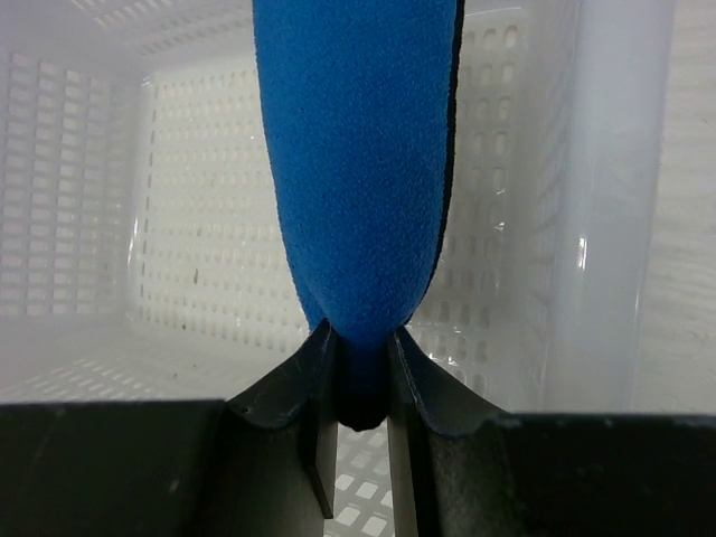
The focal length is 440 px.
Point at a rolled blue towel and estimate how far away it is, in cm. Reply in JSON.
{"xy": [358, 168], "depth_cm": 12.5}
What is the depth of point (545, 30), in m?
0.18
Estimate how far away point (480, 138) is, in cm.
19.9
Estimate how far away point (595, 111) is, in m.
0.14
